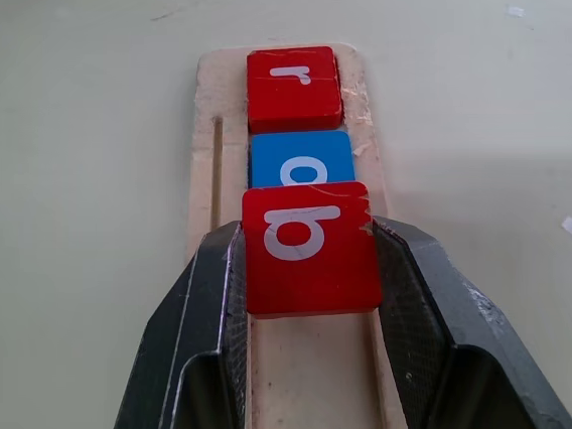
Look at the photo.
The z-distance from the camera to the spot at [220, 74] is 5.4 inches.
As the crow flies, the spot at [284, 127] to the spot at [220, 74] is 1.3 inches.
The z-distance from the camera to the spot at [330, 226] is 3.8 inches.
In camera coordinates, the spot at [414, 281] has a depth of 2.8 inches.
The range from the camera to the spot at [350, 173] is 4.6 inches.
